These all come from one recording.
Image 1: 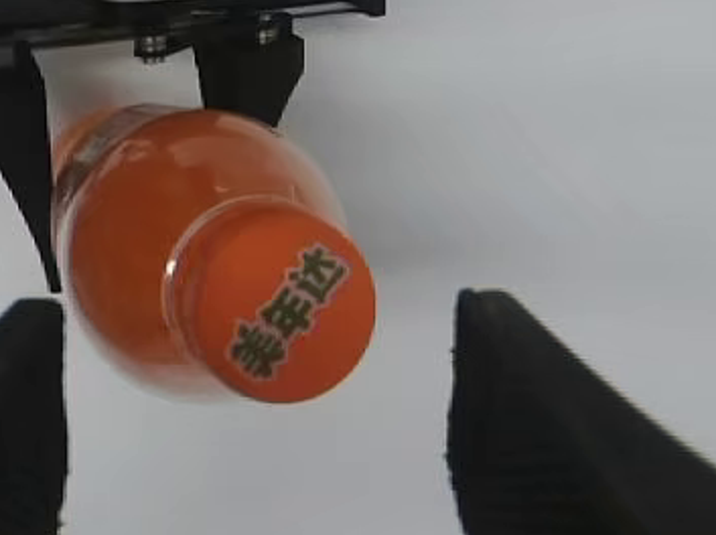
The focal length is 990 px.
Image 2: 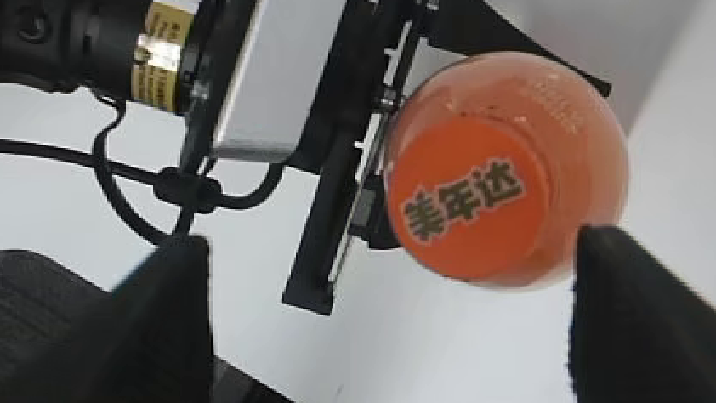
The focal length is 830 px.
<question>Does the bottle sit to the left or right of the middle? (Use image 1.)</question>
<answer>Left</answer>
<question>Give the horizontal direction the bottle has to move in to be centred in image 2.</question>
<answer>Left</answer>
